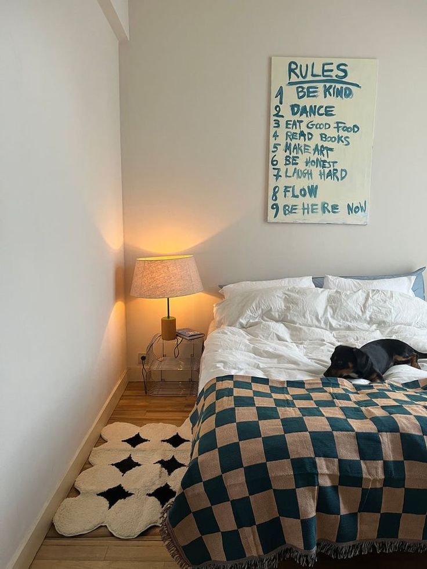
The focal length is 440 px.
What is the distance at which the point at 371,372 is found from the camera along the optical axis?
190 centimetres

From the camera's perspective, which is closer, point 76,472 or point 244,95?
point 76,472

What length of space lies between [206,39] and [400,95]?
1.43 m

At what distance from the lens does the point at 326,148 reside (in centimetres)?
319

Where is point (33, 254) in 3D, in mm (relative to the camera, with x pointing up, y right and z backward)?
(112, -678, -1679)

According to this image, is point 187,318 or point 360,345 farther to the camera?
point 187,318

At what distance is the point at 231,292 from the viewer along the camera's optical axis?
3.12 m

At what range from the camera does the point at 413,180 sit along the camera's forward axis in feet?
10.7

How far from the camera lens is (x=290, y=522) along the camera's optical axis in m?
1.32

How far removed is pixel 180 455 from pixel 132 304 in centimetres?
137

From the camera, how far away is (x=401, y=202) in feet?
10.7

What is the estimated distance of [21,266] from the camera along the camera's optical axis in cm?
157

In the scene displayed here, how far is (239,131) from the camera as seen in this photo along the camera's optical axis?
10.5ft

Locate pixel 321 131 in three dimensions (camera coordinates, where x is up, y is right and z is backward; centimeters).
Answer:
(109, 77, -317)

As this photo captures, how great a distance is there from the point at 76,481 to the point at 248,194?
7.10 ft

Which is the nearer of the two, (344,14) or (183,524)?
(183,524)

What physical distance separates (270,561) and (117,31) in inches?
121

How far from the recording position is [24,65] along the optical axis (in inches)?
63.0

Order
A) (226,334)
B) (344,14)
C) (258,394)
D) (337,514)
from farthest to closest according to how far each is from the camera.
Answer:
(344,14)
(226,334)
(258,394)
(337,514)

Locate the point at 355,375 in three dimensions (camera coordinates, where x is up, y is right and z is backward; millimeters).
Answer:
(-385, 599, -1877)

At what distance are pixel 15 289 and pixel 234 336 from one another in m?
1.31

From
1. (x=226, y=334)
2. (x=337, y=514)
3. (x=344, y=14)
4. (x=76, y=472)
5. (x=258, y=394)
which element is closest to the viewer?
(x=337, y=514)

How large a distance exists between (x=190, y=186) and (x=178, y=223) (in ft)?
0.92
